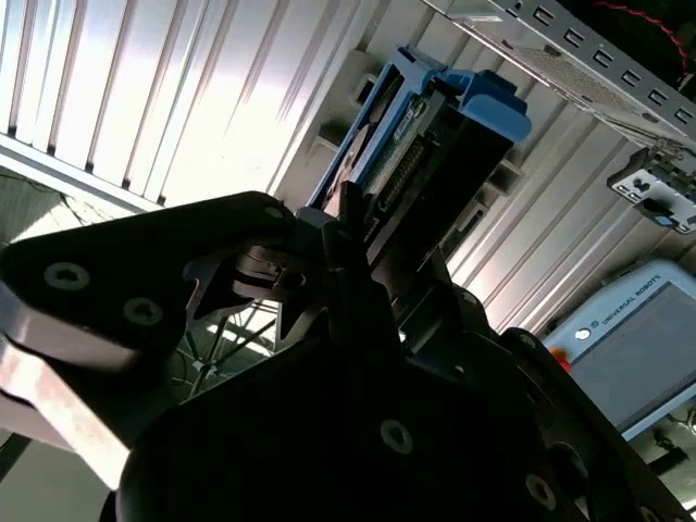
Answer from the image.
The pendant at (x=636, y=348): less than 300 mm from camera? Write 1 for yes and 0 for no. 0
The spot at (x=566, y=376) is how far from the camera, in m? 0.114
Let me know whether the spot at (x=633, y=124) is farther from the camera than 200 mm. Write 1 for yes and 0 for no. 1
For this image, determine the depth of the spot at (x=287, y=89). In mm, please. 416
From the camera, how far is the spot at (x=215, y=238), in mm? 94
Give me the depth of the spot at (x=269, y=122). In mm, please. 432
